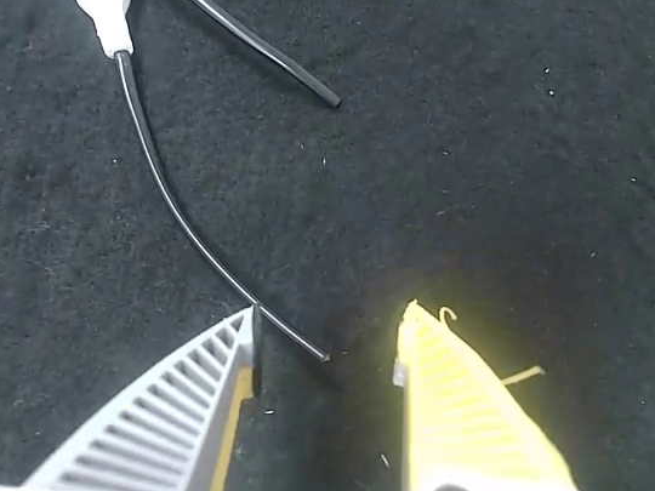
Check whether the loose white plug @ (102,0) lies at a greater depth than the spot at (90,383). Yes
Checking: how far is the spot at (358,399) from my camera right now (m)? 0.164
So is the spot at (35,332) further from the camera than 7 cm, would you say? Yes
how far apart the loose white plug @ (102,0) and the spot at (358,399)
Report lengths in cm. 15.6
